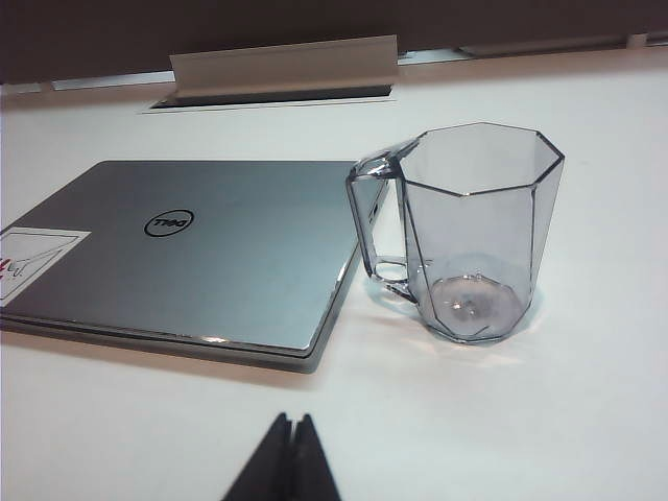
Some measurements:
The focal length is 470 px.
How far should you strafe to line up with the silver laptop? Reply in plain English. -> Taken left-right from the claw, the silver laptop is located 9.5 centimetres to the left.
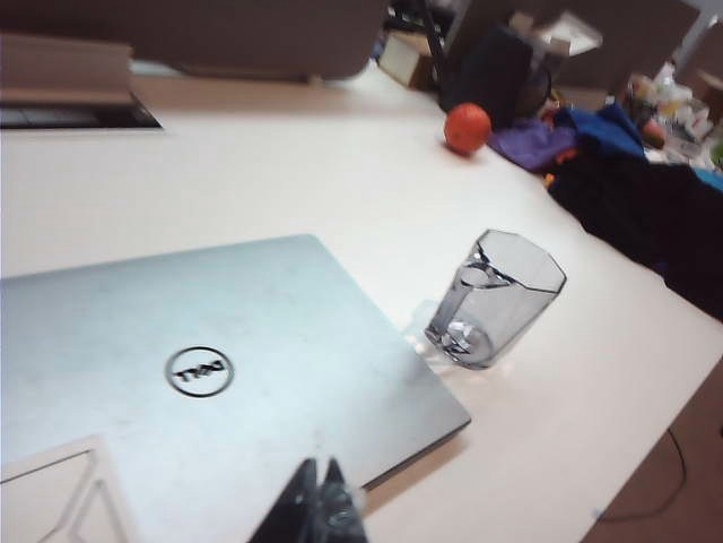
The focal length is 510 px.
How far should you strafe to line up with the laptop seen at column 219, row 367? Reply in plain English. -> Taken left-right from the claw, the laptop seen at column 219, row 367 is located 9.1 centimetres to the left.
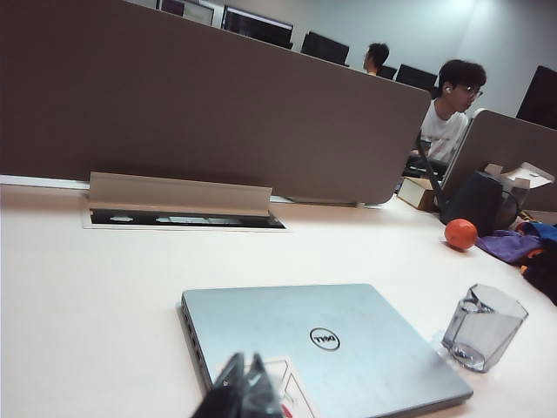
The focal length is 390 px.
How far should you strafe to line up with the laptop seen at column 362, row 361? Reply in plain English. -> Taken left-right from the claw, the laptop seen at column 362, row 361 is located 10.1 centimetres to the right.
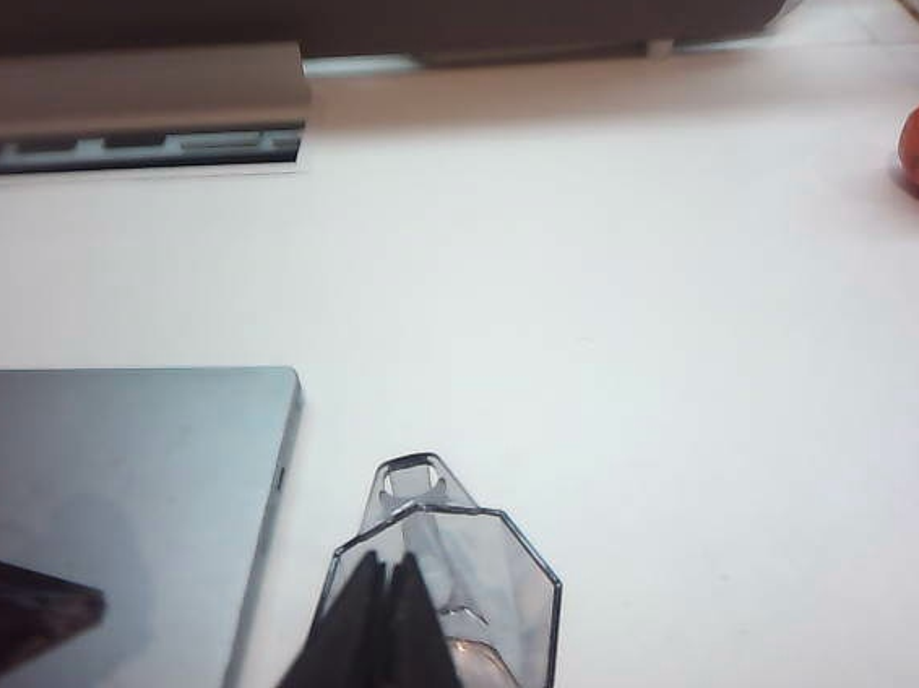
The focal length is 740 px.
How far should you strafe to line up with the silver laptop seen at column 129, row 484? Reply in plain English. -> Taken left-right from the claw, the silver laptop seen at column 129, row 484 is located 15.8 centimetres to the left.
